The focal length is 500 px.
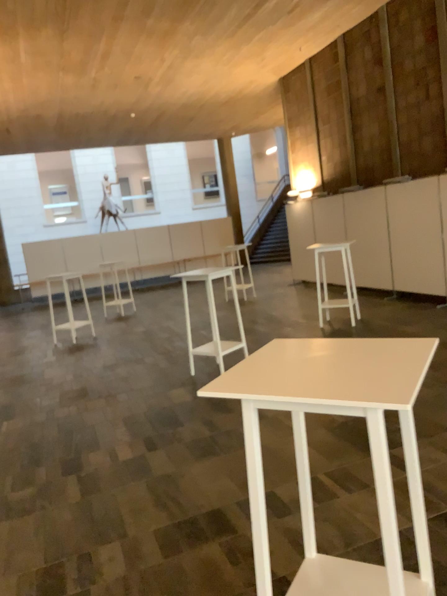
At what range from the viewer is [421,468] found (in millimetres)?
2932

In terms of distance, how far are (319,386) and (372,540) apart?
1.56 m

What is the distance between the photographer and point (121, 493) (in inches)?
128

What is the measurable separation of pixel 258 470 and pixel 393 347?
1.90ft

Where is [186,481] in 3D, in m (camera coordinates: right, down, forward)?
(-0.24, 1.25, 3.28)

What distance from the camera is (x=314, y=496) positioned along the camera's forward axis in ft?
9.41

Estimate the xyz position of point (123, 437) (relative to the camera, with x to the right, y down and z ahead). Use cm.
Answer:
(-82, 121, 415)

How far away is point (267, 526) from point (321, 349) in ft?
4.40

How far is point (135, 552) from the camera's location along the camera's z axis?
105 inches

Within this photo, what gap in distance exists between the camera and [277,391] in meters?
1.37

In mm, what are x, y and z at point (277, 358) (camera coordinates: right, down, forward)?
(181, 222, 1661)

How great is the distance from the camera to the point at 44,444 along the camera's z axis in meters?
4.25

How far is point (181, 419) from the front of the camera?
4.36 m

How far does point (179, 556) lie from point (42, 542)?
0.85 meters

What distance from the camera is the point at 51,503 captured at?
3.28 m

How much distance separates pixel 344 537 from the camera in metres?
2.51
